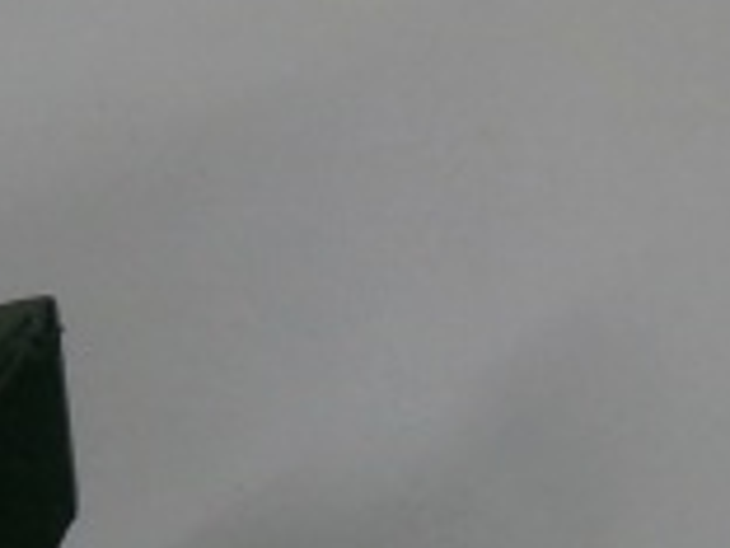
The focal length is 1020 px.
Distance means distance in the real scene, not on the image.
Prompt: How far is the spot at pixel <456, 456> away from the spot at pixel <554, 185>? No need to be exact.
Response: The distance from the spot at pixel <456, 456> to the spot at pixel <554, 185> is 6 cm.

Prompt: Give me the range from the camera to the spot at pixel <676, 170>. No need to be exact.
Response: From the lens, the spot at pixel <676, 170> is about 18 cm away.

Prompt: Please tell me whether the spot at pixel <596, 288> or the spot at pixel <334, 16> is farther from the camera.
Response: Comparing how far the spot at pixel <596, 288> and the spot at pixel <334, 16> are from the camera, the farther is the spot at pixel <334, 16>.

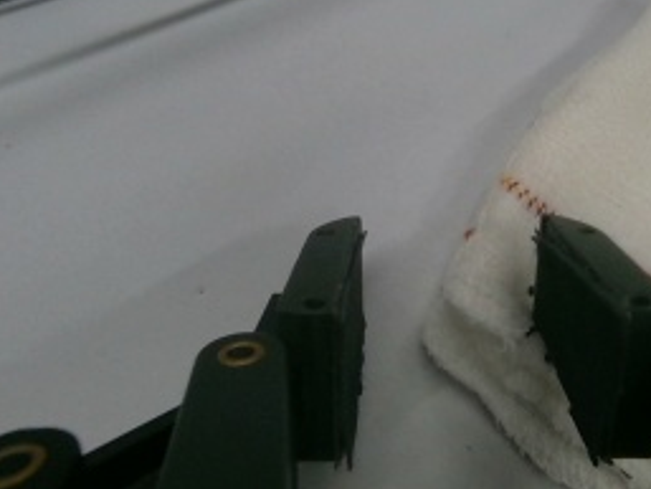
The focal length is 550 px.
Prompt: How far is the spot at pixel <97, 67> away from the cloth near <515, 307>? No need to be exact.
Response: The distance from the spot at pixel <97, 67> to the cloth near <515, 307> is 11 cm.

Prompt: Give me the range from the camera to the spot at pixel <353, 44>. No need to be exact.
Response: From the lens, the spot at pixel <353, 44> is about 14 cm away.

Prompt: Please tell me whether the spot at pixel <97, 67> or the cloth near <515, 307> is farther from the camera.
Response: Comparing how far the spot at pixel <97, 67> and the cloth near <515, 307> are from the camera, the farther is the spot at pixel <97, 67>.

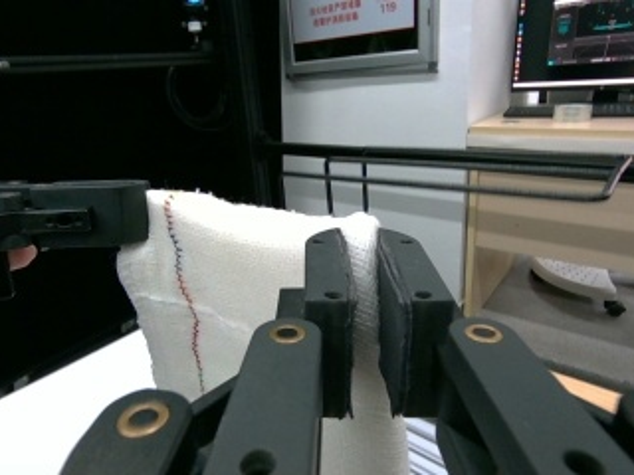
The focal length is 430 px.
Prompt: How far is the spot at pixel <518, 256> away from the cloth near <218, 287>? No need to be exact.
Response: The distance from the spot at pixel <518, 256> to the cloth near <218, 287> is 218 cm.

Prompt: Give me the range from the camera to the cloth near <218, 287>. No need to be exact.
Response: From the lens, the cloth near <218, 287> is about 16 cm away.

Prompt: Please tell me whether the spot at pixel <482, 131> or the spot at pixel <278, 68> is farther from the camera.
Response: Comparing how far the spot at pixel <482, 131> and the spot at pixel <278, 68> are from the camera, the farther is the spot at pixel <278, 68>.

